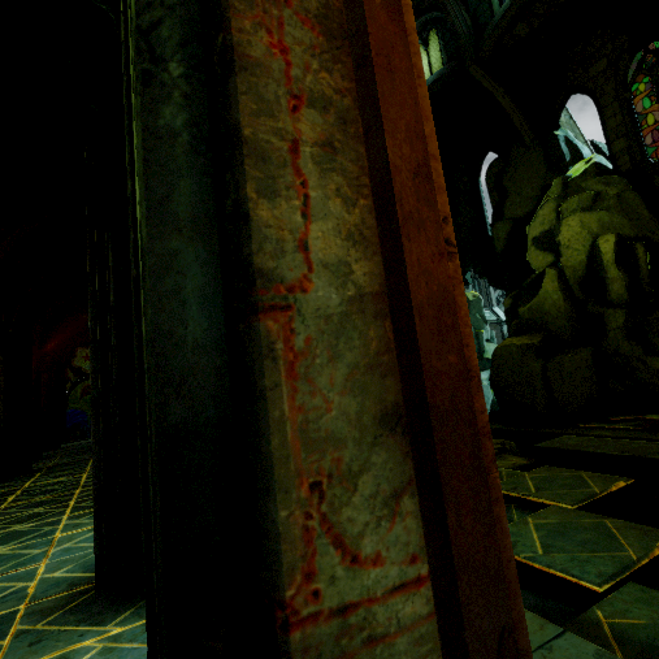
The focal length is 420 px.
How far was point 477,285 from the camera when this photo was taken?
38.1 metres

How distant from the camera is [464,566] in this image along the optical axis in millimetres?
794

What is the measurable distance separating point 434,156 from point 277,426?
90 centimetres

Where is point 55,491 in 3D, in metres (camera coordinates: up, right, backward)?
(-2.79, -4.76, -7.77)

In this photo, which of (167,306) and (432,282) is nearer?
(167,306)

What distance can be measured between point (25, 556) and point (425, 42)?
2255cm

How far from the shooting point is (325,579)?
57 centimetres

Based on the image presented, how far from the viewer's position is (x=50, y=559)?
14.3 feet

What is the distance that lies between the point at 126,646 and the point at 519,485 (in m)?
4.10

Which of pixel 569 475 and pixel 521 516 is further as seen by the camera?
pixel 569 475

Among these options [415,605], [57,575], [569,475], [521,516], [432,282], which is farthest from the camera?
[569,475]

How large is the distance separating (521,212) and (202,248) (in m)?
19.1

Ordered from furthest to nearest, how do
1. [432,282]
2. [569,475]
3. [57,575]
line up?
[569,475]
[57,575]
[432,282]

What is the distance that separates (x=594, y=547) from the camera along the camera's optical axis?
324 cm

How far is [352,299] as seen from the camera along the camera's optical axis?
65cm

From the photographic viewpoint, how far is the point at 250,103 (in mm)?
623

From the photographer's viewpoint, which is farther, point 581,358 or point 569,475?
point 581,358

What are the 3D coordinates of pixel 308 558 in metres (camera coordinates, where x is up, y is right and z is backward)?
(-0.29, -0.03, -0.57)

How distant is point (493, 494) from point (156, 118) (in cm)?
109

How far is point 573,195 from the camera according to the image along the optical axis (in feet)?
47.5

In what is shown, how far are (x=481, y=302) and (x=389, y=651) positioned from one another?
2907cm

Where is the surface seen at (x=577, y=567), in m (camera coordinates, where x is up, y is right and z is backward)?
(-1.67, 1.76, -3.01)

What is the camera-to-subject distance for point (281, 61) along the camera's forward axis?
66cm
